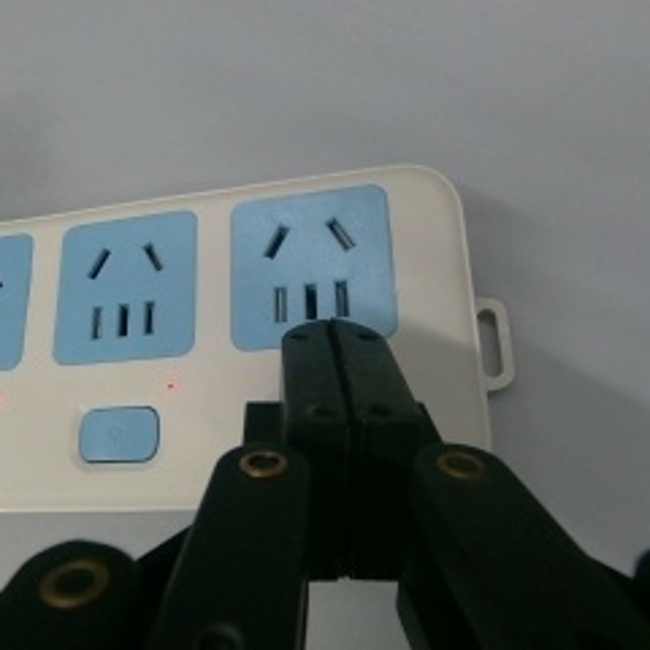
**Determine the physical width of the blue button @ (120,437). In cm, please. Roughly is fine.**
1

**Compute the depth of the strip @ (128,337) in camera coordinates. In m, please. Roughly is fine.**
0.13

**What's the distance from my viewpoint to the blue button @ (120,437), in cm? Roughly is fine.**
12

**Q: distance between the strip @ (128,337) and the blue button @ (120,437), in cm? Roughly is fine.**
2

